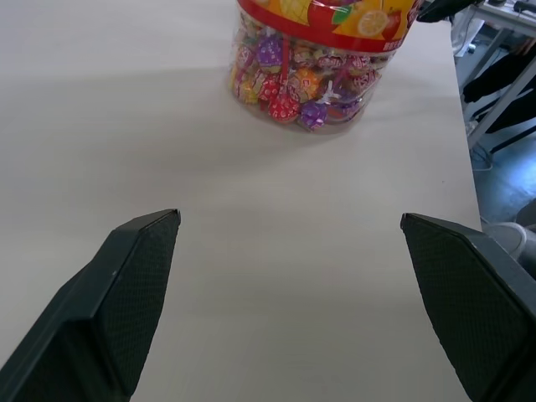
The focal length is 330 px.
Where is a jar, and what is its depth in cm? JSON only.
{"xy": [310, 59], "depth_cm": 24.0}
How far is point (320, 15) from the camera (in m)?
0.213
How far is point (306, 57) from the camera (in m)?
0.239
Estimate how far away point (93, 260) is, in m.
0.067
